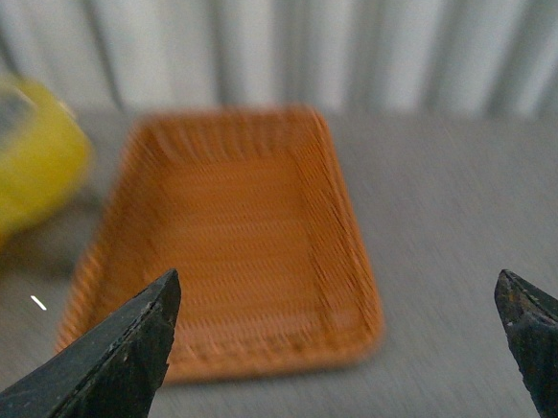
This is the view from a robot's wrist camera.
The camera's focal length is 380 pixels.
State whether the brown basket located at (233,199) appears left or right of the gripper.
left
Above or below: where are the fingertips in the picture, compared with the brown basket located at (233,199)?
below
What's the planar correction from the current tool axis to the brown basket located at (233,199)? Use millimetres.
95 millimeters to the left, then 191 millimeters down
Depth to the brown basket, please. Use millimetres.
504 millimeters
